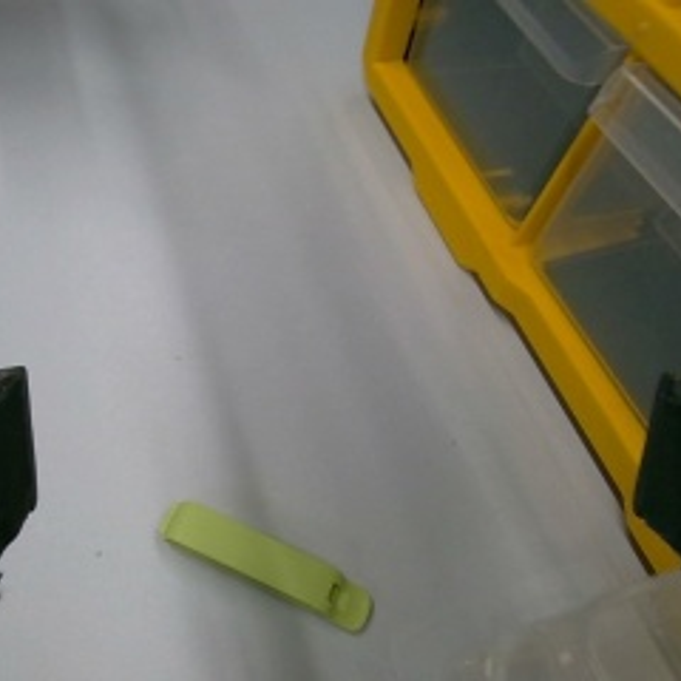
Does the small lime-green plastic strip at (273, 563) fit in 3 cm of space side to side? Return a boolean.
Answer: true
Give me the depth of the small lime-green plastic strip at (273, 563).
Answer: 18.4 cm
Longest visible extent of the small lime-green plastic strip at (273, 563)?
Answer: 6.8 cm
